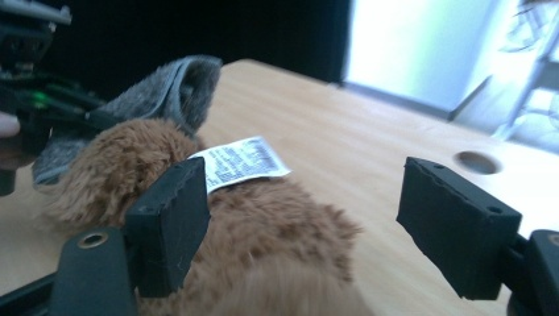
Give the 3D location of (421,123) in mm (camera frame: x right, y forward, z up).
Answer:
(229, 460, 56)

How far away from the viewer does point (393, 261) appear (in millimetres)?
258

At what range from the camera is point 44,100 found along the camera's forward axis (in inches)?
8.91

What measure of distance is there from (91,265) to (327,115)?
453mm

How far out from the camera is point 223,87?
59.2 centimetres

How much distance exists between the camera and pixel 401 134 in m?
0.43

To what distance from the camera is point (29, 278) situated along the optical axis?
25.1 cm

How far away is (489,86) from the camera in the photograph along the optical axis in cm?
207.5

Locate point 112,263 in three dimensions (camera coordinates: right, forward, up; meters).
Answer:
(-0.036, 0.061, -0.023)

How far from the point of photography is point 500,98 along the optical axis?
1.95 metres

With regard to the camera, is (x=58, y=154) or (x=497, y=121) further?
(x=497, y=121)

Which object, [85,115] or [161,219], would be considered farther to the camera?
[85,115]

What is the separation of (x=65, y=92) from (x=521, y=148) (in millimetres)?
552

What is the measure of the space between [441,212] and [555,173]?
1.343 ft

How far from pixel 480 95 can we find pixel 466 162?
1999mm

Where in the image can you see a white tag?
[240, 161]

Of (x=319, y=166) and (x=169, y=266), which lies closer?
(x=169, y=266)

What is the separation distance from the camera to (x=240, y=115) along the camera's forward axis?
0.49m
